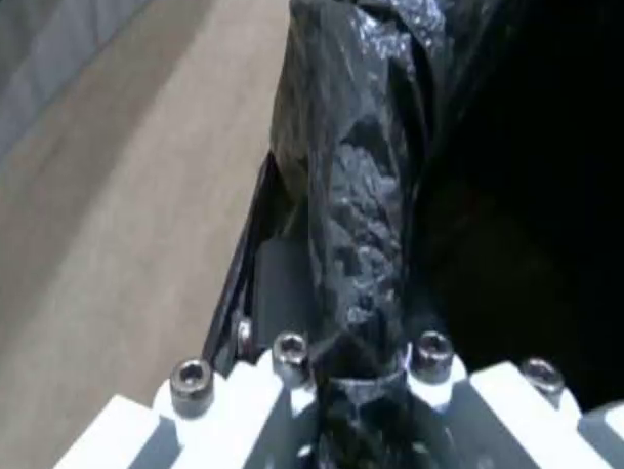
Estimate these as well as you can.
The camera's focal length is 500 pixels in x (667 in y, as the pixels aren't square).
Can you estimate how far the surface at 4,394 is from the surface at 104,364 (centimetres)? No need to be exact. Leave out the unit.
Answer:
9
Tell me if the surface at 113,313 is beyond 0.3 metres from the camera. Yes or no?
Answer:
yes
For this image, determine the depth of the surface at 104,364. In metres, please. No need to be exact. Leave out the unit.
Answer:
0.48
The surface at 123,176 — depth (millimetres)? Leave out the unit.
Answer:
573
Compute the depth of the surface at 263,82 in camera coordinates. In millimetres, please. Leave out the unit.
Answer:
659
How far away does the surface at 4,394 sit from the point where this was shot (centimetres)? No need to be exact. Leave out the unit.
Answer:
45
